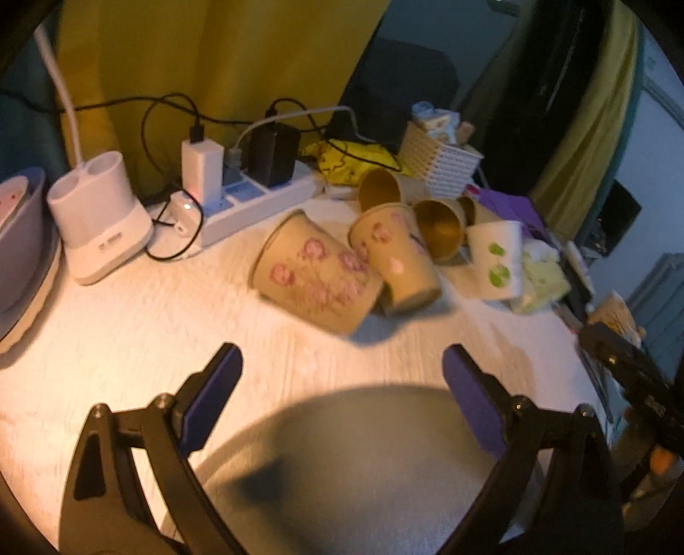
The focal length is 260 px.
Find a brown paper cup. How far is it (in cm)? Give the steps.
Location: (302, 268)
Edge pixels: (266, 241), (364, 317)
Apparent size = sqrt((364 - 266)**2 + (317 - 241)**2) = 124 px
True size ~ 8.2 cm
Distance = focal length * true size / apparent size = 260 * 8.2 / 124 = 17.2 cm
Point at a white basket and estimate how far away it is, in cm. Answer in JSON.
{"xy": [447, 168], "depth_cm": 33.4}
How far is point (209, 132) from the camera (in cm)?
21.1
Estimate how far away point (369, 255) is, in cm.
22.1
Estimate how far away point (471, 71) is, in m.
0.506
